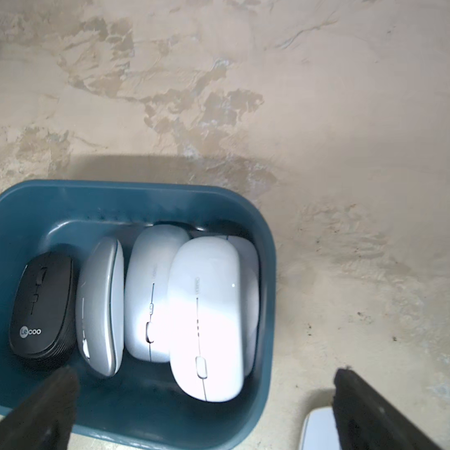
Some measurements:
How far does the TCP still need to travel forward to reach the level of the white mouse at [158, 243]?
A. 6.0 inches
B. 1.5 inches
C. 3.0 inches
A

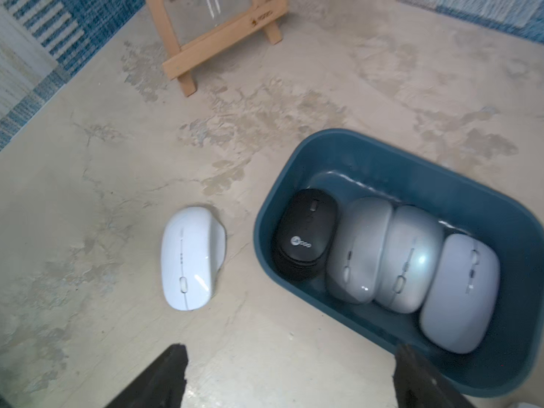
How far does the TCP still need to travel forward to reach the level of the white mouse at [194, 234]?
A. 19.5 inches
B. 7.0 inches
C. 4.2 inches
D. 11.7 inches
B

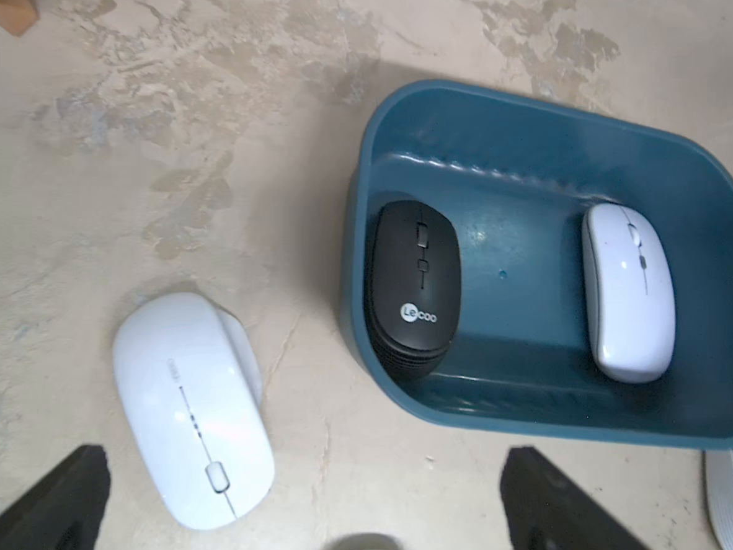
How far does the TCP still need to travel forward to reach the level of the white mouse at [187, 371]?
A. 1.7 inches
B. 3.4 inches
B

